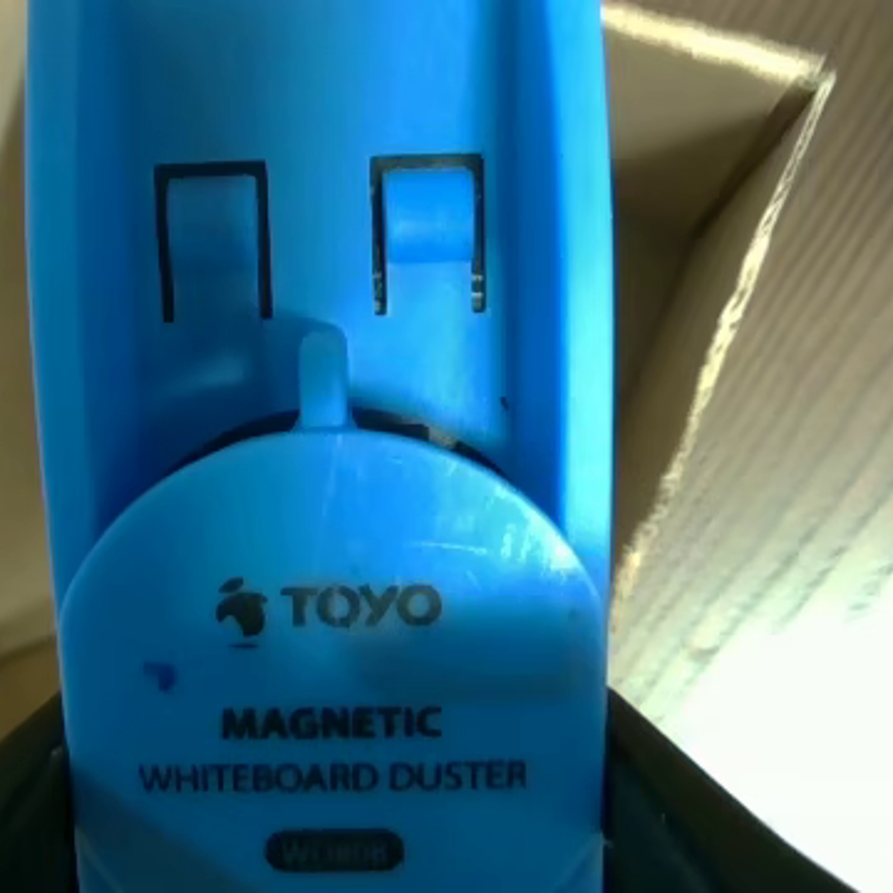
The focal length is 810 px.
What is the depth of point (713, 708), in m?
0.22
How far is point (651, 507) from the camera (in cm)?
12.9
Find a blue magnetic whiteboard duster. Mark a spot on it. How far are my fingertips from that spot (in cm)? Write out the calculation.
Where the fingertips would meet: pixel (320, 732), depth ≈ 9.5 cm
Blue magnetic whiteboard duster: pixel (318, 162), depth ≈ 7.8 cm
Forward = object depth - fingertip depth = 7.8 - 9.5 = -1.7 cm
Right of the fingertips ≈ 0.0 cm
Down from the fingertips ≈ -6.1 cm
Total distance = √(forward² + right² + down²) = √((-1.7)² + 0.0² + (-6.1)²) = 6.3 cm
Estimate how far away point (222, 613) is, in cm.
7.2
